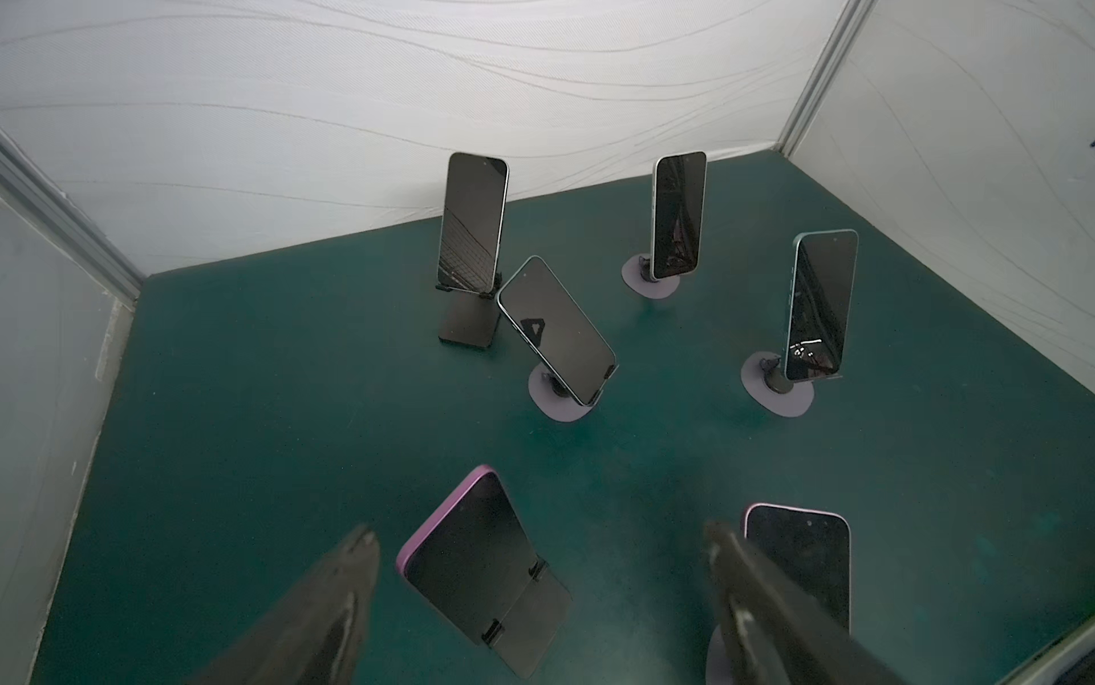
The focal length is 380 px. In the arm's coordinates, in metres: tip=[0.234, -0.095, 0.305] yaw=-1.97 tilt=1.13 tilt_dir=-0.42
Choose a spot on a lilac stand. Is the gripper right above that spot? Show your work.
Lilac stand: at (560, 412)
Spot straight below the gripper: (526, 621)
Error right in the picture ≈ 0.038 m
Error up in the picture ≈ 0.186 m
Picture right, in the arm's axes = (cos(yaw), sin(yaw)) = (cos(-1.97), sin(-1.97)) = (-0.389, -0.921)
Picture up, in the arm's axes = (-sin(yaw), cos(yaw)) = (0.921, -0.389)
Move = error right × picture right + error up × picture up = 0.038 × (-0.389, -0.921) + 0.186 × (0.921, -0.389) = (0.157, -0.107) m
Target = tip + move = (0.234, -0.095) + (0.157, -0.107) = (0.391, -0.202) m
Distance to move = √(0.157² + (-0.107)²) = 0.190 m
Lined up (within 0.02 m)? 0.190 ≥ 0.02, so no
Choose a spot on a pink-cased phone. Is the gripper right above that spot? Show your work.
Pink-cased phone: at (485, 469)
Spot straight below the gripper: (526, 621)
Error right in the picture ≈ -0.028 m
Error up in the picture ≈ 0.063 m
Picture right, in the arm's axes = (cos(yaw), sin(yaw)) = (cos(-1.97), sin(-1.97)) = (-0.389, -0.921)
Picture up, in the arm's axes = (-sin(yaw), cos(yaw)) = (0.921, -0.389)
Move = error right × picture right + error up × picture up = -0.028 × (-0.389, -0.921) + 0.063 × (0.921, -0.389) = (0.069, 0.001) m
Target = tip + move = (0.234, -0.095) + (0.069, 0.001) = (0.303, -0.094) m
Distance to move = √(0.069² + 0.001²) = 0.069 m
Lined up (within 0.02 m)? 0.069 ≥ 0.02, so no
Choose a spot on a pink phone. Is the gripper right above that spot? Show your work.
Pink phone: at (804, 538)
Spot straight below the gripper: (526, 621)
Error right in the picture ≈ 0.189 m
Error up in the picture ≈ 0.035 m
Picture right, in the arm's axes = (cos(yaw), sin(yaw)) = (cos(-1.97), sin(-1.97)) = (-0.389, -0.921)
Picture up, in the arm's axes = (-sin(yaw), cos(yaw)) = (0.921, -0.389)
Move = error right × picture right + error up × picture up = 0.189 × (-0.389, -0.921) + 0.035 × (0.921, -0.389) = (-0.041, -0.188) m
Target = tip + move = (0.234, -0.095) + (-0.041, -0.188) = (0.193, -0.283) m
Distance to move = √((-0.041)² + (-0.188)²) = 0.192 m
Lined up (within 0.02 m)? 0.192 ≥ 0.02, so no
